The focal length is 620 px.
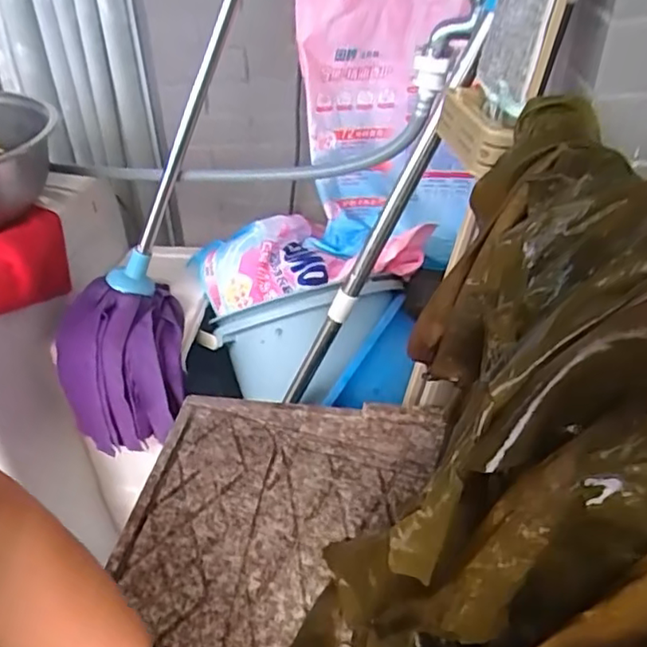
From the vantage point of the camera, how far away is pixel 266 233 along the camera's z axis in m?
0.979

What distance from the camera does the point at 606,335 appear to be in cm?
30.2

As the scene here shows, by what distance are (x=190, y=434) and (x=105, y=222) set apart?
0.567 m

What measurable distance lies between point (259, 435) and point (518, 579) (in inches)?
15.88

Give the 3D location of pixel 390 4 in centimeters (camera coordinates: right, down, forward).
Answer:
(8.8, -44.4, 92.1)

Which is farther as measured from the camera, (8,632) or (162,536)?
(162,536)

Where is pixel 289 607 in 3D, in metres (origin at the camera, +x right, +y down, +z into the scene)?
(-0.031, 0.253, 0.531)

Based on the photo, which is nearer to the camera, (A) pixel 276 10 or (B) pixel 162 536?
(B) pixel 162 536

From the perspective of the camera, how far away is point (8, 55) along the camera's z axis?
4.069 feet

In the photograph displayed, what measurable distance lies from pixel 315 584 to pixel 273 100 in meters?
0.735

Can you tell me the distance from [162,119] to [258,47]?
0.241 meters

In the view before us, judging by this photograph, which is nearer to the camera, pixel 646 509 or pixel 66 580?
pixel 646 509

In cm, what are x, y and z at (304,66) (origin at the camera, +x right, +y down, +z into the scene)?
(-3.2, -36.4, 91.7)

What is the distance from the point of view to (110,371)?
87.4 centimetres

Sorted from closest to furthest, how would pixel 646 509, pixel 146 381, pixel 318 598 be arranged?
1. pixel 646 509
2. pixel 318 598
3. pixel 146 381

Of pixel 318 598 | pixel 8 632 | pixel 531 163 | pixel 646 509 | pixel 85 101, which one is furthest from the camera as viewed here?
pixel 85 101

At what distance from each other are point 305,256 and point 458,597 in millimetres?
645

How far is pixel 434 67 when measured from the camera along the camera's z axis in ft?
2.299

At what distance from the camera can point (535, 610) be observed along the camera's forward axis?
0.400 m

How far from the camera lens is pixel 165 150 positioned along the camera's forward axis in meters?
1.113

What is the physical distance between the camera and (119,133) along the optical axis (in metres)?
1.172

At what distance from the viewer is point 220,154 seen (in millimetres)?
1069

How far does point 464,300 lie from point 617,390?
0.726 feet
